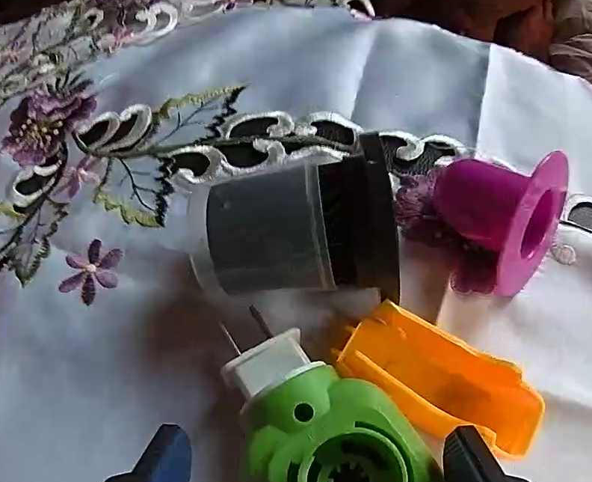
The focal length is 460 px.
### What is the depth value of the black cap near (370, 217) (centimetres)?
13.0 cm

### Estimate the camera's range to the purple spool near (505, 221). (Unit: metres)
0.141 m

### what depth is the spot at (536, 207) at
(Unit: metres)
0.151 m

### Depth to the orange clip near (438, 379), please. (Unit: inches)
5.1 in

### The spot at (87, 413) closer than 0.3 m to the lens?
yes

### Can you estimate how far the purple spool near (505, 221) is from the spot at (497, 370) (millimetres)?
49 mm

